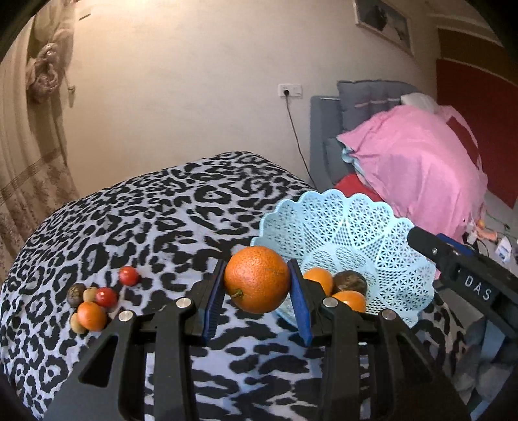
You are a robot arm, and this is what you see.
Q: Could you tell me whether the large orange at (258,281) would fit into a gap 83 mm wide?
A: yes
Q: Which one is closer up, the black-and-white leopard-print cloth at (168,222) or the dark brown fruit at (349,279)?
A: Measured from the camera, the closer of the black-and-white leopard-print cloth at (168,222) and the dark brown fruit at (349,279) is the dark brown fruit.
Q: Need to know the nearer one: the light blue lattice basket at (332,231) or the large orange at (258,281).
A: Of the light blue lattice basket at (332,231) and the large orange at (258,281), the one in front from the camera's view is the large orange.
